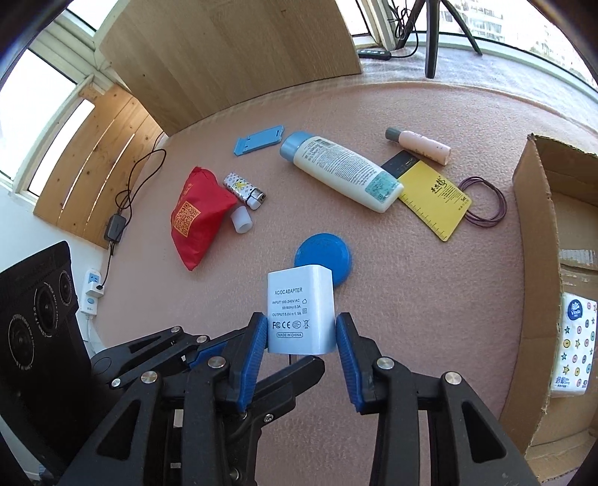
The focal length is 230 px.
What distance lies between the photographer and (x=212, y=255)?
0.885 ft

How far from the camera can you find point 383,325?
0.548 feet

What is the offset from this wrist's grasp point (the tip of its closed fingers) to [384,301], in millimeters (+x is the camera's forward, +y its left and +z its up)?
(43, -66, 3)

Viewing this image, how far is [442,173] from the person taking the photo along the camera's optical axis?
18.0cm

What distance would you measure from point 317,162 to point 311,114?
5.25 inches

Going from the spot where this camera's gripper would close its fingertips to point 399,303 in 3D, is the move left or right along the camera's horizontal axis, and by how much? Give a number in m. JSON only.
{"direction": "right", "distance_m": 0.077}

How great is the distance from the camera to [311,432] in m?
0.16

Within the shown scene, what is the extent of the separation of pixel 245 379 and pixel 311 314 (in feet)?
0.16

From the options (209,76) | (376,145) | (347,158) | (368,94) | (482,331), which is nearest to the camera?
(482,331)

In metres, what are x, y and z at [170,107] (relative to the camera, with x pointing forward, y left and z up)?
(0.423, 0.331, 0.386)

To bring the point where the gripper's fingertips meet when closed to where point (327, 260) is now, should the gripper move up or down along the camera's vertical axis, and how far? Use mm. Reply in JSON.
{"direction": "up", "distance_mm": 36}

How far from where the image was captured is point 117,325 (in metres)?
0.34

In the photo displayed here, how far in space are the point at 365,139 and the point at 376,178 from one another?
8.1 centimetres

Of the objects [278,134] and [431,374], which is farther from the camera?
[278,134]

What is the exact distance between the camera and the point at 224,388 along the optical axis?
0.223 feet

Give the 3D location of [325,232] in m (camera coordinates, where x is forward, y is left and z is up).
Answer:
(0.214, -0.023, 0.025)

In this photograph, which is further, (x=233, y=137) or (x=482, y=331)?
(x=233, y=137)

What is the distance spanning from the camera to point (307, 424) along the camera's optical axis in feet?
0.53

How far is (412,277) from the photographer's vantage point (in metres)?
0.17

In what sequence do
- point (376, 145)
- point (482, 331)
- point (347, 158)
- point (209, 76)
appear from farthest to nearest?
point (209, 76) > point (376, 145) > point (347, 158) > point (482, 331)

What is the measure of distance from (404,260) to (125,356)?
0.702 ft

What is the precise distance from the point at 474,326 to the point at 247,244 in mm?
234

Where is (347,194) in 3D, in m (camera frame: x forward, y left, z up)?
(0.200, -0.042, 0.059)

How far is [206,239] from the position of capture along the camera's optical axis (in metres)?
0.26

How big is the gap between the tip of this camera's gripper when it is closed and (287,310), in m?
0.02

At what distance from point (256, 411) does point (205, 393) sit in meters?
0.03

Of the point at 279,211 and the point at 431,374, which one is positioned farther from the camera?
the point at 279,211
